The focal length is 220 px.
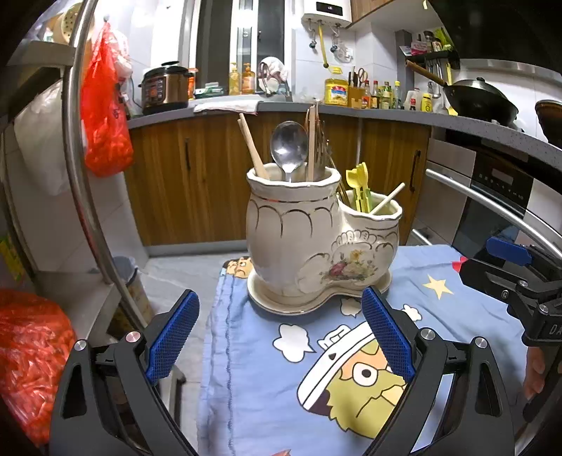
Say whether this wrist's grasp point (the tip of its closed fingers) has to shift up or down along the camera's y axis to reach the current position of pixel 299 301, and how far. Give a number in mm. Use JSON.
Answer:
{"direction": "down", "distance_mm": 39}

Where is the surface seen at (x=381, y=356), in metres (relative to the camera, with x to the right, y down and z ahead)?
(0.103, 0.128, 0.178)

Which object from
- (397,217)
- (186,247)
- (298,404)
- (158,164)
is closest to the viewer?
(298,404)

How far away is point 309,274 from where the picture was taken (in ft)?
0.634

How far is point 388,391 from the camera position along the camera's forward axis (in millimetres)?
141

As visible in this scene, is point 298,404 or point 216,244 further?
point 216,244

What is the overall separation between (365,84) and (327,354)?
149.4 centimetres

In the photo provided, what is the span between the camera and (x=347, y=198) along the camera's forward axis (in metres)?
0.239

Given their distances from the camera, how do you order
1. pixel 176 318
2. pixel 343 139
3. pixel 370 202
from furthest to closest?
pixel 343 139 → pixel 370 202 → pixel 176 318

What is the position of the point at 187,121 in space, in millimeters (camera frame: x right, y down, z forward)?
(-418, -490, 806)

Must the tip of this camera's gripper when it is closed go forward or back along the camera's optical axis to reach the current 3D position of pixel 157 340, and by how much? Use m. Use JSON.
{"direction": "back", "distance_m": 0.066}

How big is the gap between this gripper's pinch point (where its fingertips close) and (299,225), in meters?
0.059

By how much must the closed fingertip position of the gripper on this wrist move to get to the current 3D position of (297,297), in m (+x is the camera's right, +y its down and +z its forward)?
(0.017, 0.033, 0.085)

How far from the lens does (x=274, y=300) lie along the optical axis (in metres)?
0.224

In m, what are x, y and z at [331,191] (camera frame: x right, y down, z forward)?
(0.040, -0.033, 0.171)

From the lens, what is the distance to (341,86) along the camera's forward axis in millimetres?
1126

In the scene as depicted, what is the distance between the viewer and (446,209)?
0.509 m

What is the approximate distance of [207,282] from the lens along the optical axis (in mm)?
988

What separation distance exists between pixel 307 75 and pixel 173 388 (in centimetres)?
182.4

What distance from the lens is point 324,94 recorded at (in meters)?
1.236

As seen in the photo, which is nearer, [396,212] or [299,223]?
[299,223]

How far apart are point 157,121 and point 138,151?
0.573 ft

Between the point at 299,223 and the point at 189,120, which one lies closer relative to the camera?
the point at 299,223

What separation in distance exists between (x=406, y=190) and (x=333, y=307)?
0.646 m

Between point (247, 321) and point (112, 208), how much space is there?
3.041 ft

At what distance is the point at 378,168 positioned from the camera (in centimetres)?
85.8

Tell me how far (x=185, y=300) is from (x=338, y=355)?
165mm
